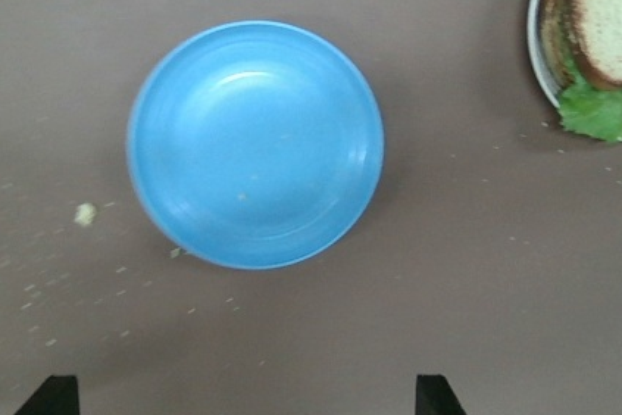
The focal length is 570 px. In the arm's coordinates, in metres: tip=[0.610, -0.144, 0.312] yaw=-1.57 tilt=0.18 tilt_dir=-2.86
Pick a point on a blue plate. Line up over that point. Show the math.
Blue plate: at (256, 143)
Where the gripper would land: (253, 150)
Gap right in the image ~ 0.002 m
Gap up in the image ~ 0.006 m
Image right, in the arm's axes = (cos(yaw), sin(yaw)) = (cos(-1.57), sin(-1.57)) = (0.001, -1.000)
Image up, in the arm's axes = (-sin(yaw), cos(yaw)) = (1.000, 0.001)
Move = gap right * image right + gap up * image up = 0.002 * (0.001, -1.000) + 0.006 * (1.000, 0.001) = (0.006, -0.002) m
New position = tip + move = (0.610, -0.144) + (0.006, -0.002) = (0.616, -0.146) m
Distance to move = sqrt(0.006**2 + (-0.002)**2) = 0.006 m
Lined up to begin with (within 0.02 m)? 0.006 < 0.02, so yes
